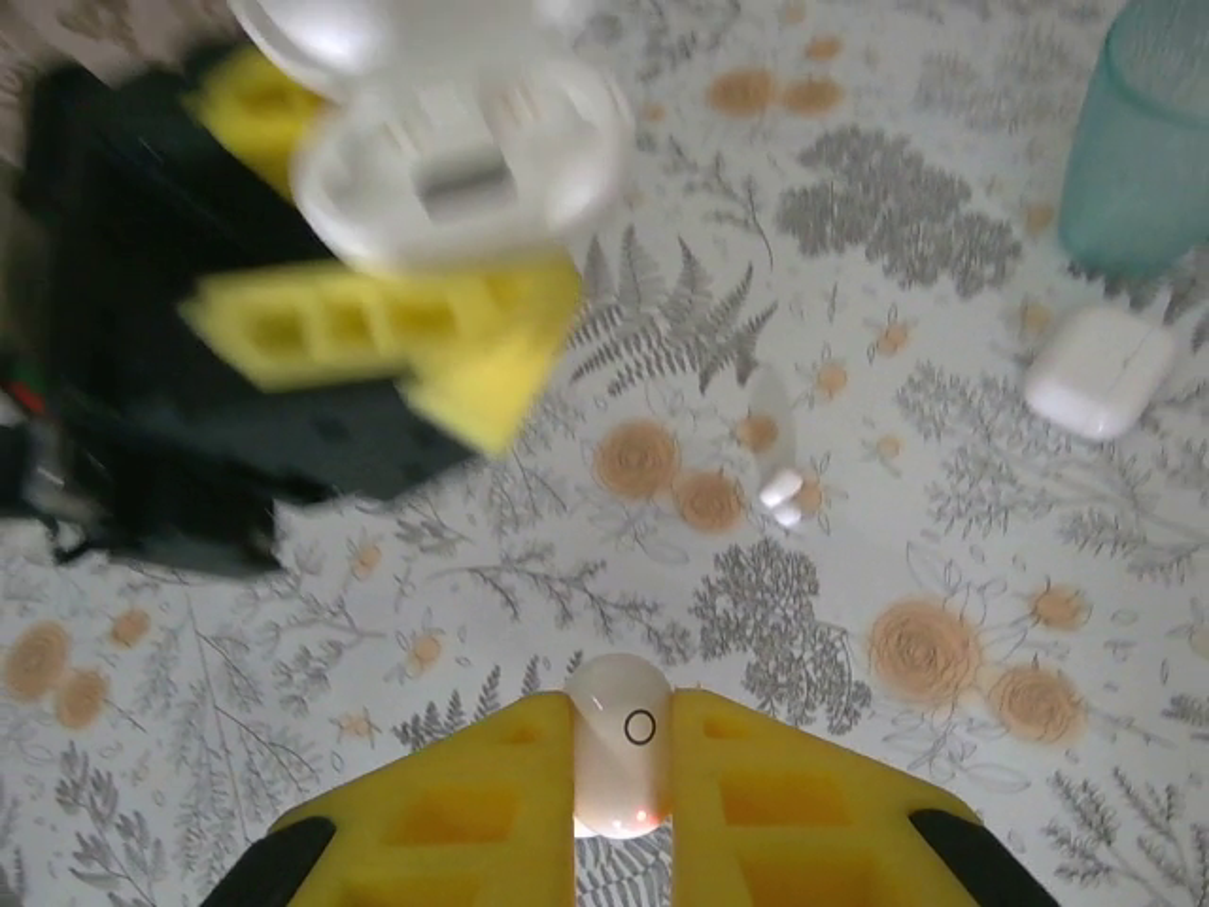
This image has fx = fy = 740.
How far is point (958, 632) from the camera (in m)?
0.289
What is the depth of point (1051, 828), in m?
0.256
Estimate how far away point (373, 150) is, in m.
0.130
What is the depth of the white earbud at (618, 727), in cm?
9.7
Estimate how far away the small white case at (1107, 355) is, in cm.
31.5
